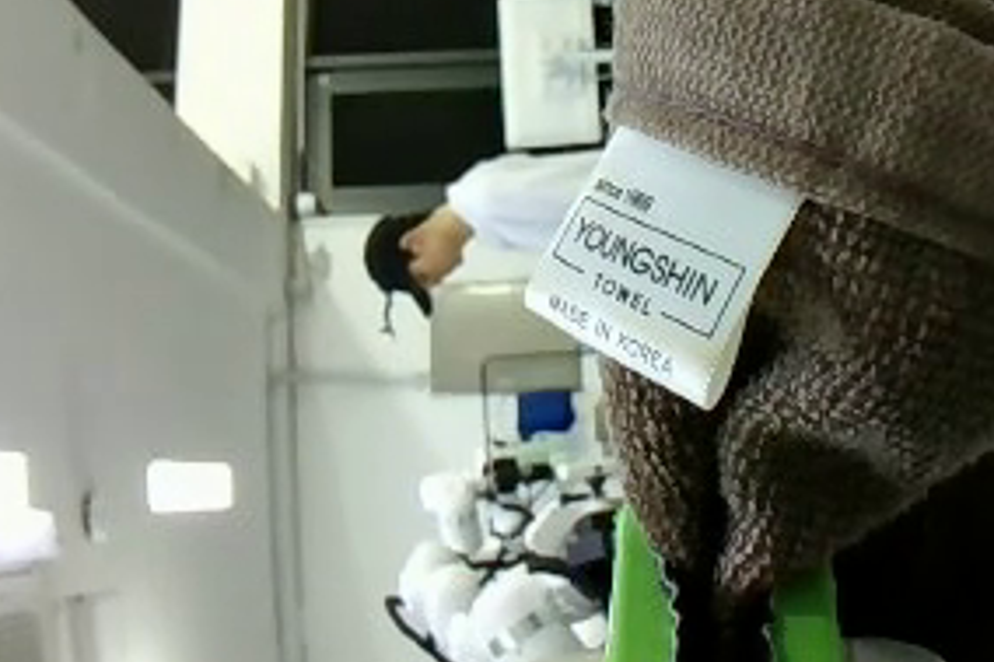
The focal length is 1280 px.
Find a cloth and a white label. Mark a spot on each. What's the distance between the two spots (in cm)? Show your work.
Cloth: at (911, 54), depth ≈ 10.7 cm
White label: at (649, 274), depth ≈ 11.7 cm
Gap across the image ≈ 3.0 cm
Depth gap = 11.7 − 10.7 = 1.0 cm
Total distance = √(gap across the image² + depth gap²) = √(3.0² + 1.0²) = 3.2 cm
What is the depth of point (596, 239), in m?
0.120
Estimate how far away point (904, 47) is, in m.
0.107
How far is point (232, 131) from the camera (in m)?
5.113
